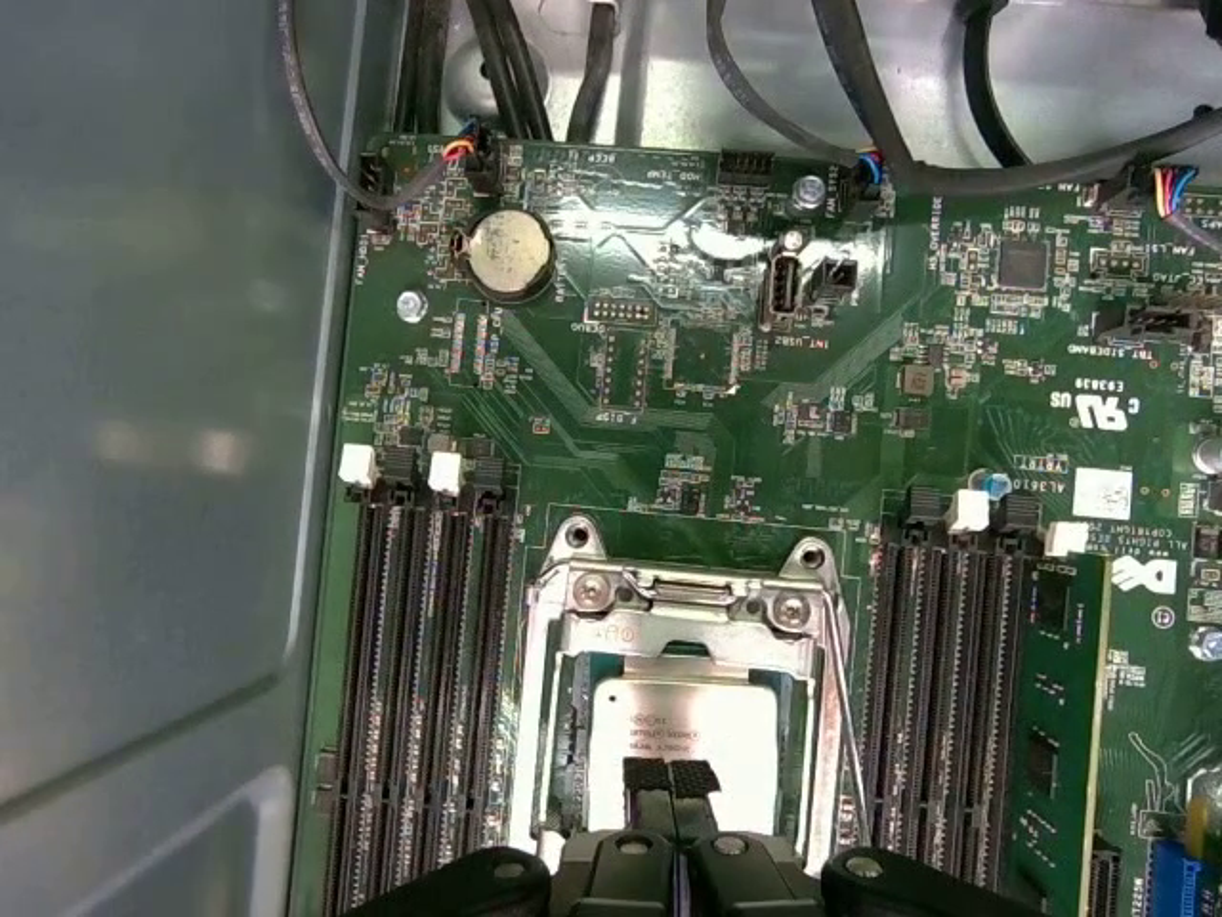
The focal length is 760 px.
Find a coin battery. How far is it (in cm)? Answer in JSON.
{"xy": [510, 251], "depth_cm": 18.0}
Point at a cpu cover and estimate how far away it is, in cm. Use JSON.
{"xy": [673, 640], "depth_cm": 17.4}
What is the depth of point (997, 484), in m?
0.17
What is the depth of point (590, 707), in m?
0.18
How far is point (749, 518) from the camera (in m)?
0.18
